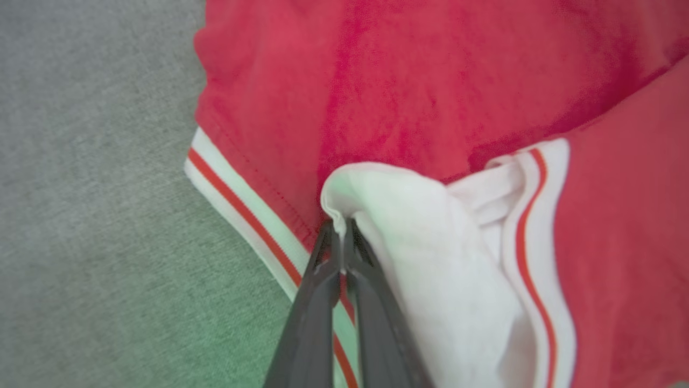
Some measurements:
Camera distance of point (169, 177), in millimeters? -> Around 119 millimeters.
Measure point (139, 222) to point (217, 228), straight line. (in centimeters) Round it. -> Close to 4 centimeters.
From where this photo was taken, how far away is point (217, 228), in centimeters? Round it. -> Point (217, 228) sits about 12 centimeters away.
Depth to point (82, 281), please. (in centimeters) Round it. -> About 12 centimeters.
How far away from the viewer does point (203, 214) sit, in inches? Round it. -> That's 5 inches.
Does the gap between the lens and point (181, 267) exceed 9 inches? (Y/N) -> N
